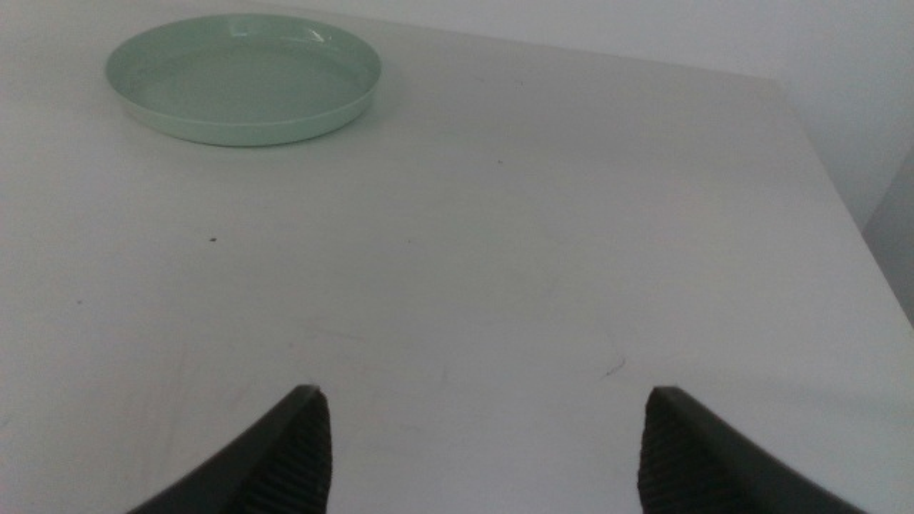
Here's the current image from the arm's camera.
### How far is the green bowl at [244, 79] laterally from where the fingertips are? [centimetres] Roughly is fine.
17 cm to the left

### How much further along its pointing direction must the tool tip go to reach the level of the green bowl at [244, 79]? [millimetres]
about 394 mm

